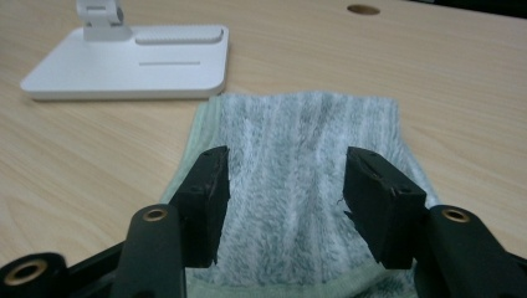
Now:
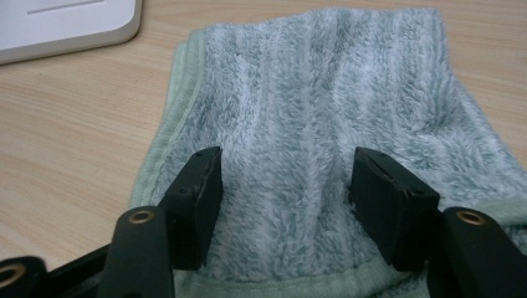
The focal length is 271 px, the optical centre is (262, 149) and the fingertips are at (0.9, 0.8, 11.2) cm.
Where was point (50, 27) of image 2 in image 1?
[156, 79]
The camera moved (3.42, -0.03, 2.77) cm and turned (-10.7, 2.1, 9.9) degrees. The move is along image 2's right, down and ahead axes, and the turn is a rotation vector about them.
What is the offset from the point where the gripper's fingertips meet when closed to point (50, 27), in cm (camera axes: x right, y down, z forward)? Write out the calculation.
Match in image 1: (156, 79)
Lens distortion: small
Without the rotation = (156, 79) rotated by (10.7, -2.1, -9.9) degrees = (121, 43)
Shift in x = 121 − 50 = 71 px
Pixels from centre = 121 − 262 = -141 px
Depth = (focal length × move right − pixels from centre × move ahead) ÷ shift = (271 × 3.42 − (-141) × 2.77) ÷ 71 = (926.82 − (-390.57)) ÷ 71 = 1317.39 ÷ 71 = 18.6 cm
Right of the camera ≈ -14.7 cm
Down from the camera ≈ -8.5 cm
Offset = (right, down, depth) − fingertips = (-14.7, -8.5, 18.6) − (0.9, 0.8, 11.2) = (-15.6, -9.3, 7.4) cm
If I closed now, would that point be between the fingertips? no
